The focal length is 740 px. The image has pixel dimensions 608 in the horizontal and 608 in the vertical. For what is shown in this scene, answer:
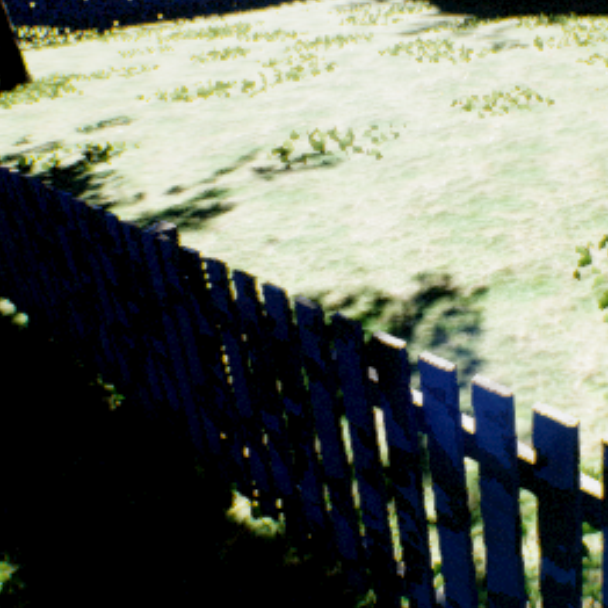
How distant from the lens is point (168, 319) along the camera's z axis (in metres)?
3.50

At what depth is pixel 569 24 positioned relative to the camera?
53.6 ft

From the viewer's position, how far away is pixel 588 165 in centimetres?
713

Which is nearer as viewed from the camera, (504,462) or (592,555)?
(504,462)

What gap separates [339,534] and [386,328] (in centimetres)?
214

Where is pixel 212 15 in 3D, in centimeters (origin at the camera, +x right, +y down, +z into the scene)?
(-368, -1208, 3084)

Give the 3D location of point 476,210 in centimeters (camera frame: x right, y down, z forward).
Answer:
(158, -86, 651)

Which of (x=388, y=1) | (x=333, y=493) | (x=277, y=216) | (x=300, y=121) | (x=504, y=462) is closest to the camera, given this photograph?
(x=504, y=462)

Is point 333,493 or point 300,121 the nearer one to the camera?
point 333,493

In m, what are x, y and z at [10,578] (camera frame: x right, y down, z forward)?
(-1.18, 1.12, 3.46)

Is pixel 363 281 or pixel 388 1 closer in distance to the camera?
pixel 363 281

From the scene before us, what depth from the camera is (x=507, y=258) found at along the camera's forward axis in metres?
5.51

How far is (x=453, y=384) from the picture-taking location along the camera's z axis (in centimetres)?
198

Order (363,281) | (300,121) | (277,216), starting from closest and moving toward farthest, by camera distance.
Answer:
(363,281), (277,216), (300,121)

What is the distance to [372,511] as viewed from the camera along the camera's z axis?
262 centimetres

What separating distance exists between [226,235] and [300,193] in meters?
1.14

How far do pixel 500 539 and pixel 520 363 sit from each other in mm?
2307

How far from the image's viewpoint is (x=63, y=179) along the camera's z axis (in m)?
9.53

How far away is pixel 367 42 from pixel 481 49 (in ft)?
12.5

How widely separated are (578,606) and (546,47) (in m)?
13.9

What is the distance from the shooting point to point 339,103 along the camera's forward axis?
1152 centimetres

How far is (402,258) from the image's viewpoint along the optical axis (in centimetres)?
582

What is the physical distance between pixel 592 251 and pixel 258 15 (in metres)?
25.7
